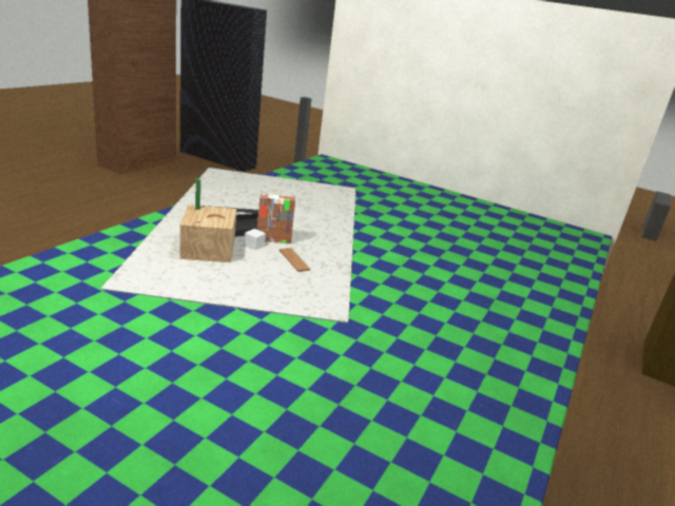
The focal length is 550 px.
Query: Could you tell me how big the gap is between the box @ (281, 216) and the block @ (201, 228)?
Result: 1.6 in.
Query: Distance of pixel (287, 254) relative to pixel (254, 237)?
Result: 2.6 in.
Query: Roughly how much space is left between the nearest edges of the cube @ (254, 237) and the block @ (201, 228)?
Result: 0.8 in.
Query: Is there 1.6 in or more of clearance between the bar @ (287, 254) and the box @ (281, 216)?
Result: No.
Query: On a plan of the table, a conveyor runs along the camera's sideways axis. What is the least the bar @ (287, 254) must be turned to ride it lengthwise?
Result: 62 deg.
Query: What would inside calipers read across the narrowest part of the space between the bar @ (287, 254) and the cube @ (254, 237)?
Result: 1.2 in.
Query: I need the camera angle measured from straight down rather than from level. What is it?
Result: 65 deg.
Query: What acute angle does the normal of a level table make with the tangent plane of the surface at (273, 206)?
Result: 0 deg.
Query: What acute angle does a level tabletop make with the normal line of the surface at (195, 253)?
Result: 0 deg.
